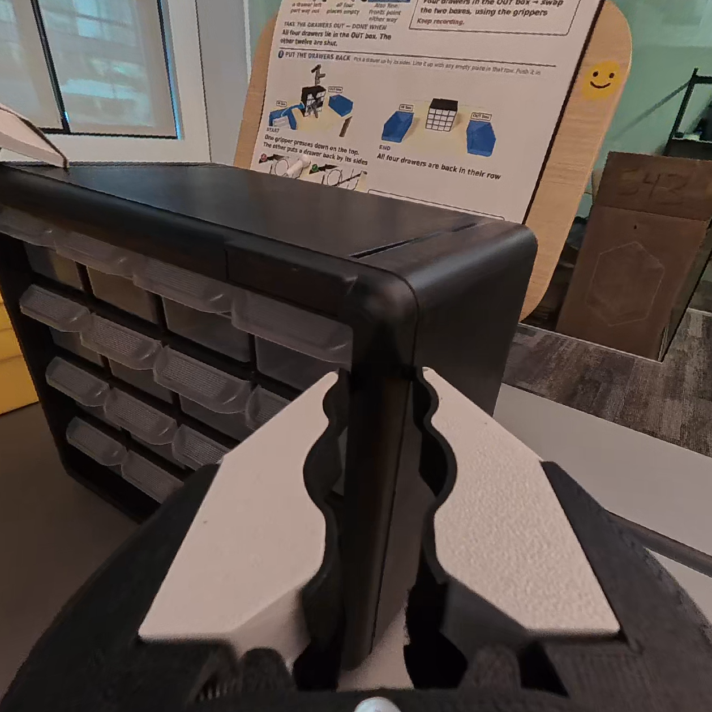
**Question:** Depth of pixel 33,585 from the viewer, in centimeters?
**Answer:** 27 centimeters.

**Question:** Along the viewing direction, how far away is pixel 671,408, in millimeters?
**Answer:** 1950 millimeters.

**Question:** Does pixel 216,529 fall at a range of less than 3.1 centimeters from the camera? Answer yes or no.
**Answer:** No.

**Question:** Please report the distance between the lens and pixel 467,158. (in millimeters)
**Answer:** 369 millimeters.

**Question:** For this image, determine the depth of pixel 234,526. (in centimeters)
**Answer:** 8 centimeters.

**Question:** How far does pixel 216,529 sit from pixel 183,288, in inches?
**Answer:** 5 inches.

